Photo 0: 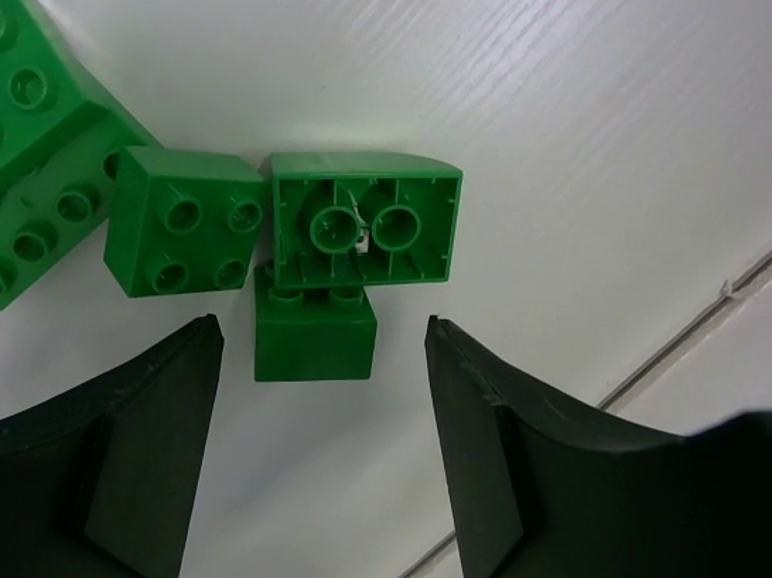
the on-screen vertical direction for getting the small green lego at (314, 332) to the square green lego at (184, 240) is up
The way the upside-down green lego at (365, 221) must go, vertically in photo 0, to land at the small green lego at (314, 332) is down.
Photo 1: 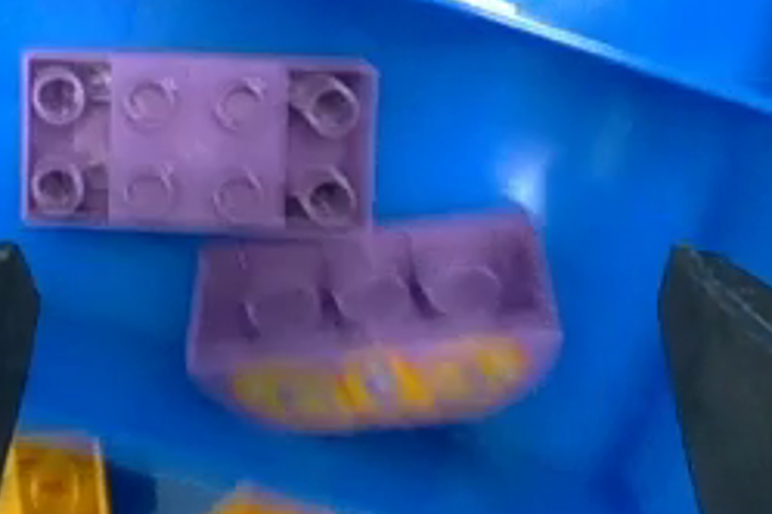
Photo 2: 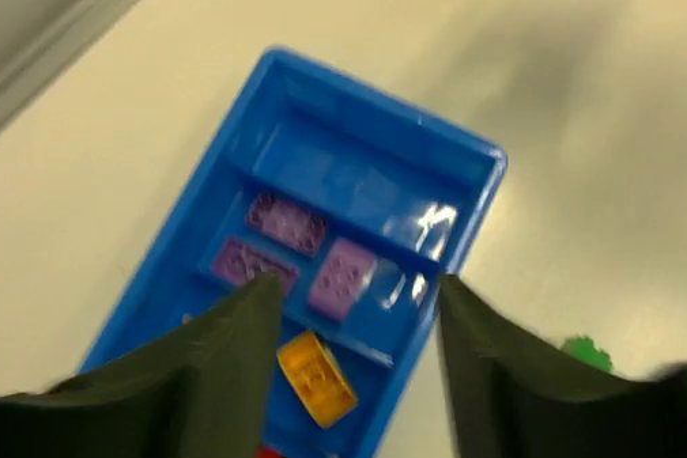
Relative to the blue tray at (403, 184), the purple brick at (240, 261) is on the left in the image.
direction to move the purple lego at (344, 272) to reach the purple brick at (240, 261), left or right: left
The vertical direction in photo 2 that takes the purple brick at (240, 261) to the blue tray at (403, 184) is up.
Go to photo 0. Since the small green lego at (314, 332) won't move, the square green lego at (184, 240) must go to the right in the image to meet it.
